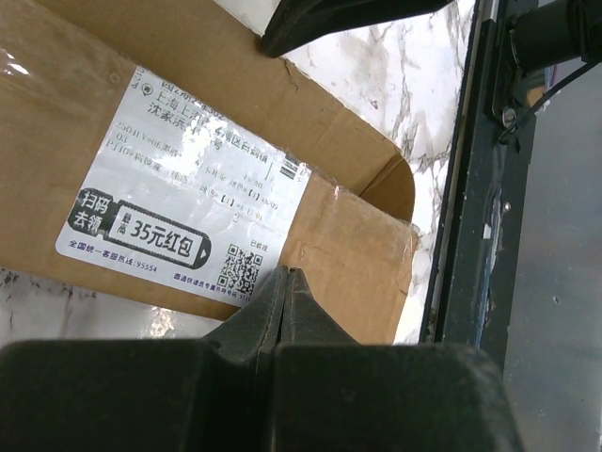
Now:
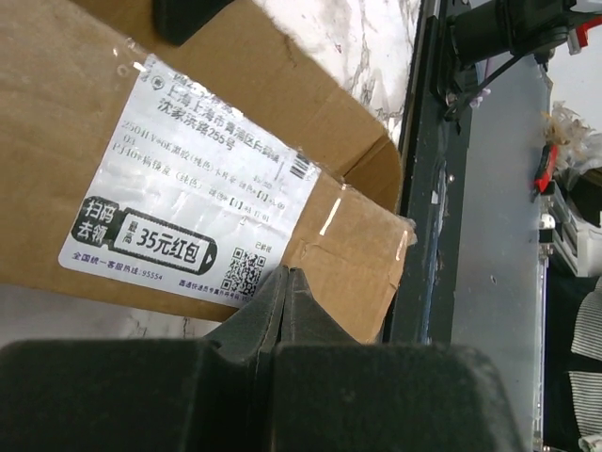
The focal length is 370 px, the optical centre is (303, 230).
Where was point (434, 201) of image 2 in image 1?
[486, 236]
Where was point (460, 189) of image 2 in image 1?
[518, 214]
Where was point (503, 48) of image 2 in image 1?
[574, 54]
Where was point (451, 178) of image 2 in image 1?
[508, 206]
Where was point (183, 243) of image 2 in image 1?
moved
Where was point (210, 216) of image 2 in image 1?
moved
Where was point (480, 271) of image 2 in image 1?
[540, 296]
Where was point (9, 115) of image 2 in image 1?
moved
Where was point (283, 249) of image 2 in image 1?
moved
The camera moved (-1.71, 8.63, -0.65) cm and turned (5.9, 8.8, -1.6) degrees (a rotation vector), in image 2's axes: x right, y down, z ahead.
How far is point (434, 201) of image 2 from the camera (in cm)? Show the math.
In image 1: (486, 236)
Lens distortion: small
With the camera's turn undone = (486, 236) rotated by (-5.9, -8.8, 1.6) degrees = (420, 277)
Parallax in y = 277 - 201 = 76 px
Pixels from centre = 277 - 230 = 47 px
Depth = (focal length * move down - pixels from centre * move ahead) / parallax = (370 * 8.63 - 47 * (-0.65)) / 76 = (3193.1 - (-30.55)) / 76 = 3223.65 / 76 = 42.4 cm
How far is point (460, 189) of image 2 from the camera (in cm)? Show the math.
In image 1: (518, 214)
Lens distortion: small
With the camera's turn undone = (518, 214) rotated by (-5.9, -8.8, 1.6) degrees = (448, 257)
Parallax in y = 257 - 189 = 68 px
Pixels from centre = 257 - 230 = 27 px
Depth = (focal length * move down - pixels from centre * move ahead) / parallax = (370 * 8.63 - 27 * (-0.65)) / 68 = (3193.1 - (-17.55)) / 68 = 3210.65 / 68 = 47.2 cm
